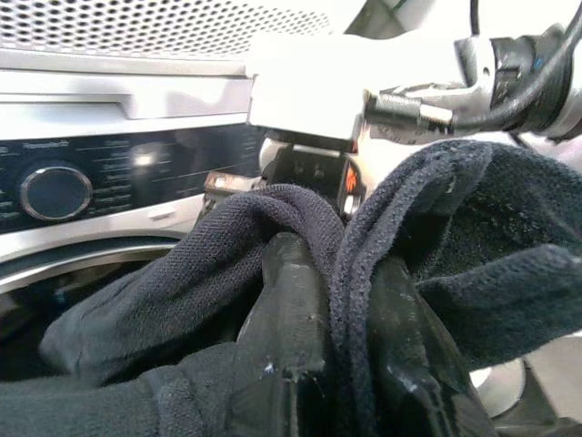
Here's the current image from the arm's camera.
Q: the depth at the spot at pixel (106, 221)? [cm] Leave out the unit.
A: 36.5
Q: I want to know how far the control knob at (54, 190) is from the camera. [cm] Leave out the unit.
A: 31.1
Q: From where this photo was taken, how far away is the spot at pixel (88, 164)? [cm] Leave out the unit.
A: 32.0
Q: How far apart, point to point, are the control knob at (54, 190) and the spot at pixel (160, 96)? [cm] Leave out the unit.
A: 12.2
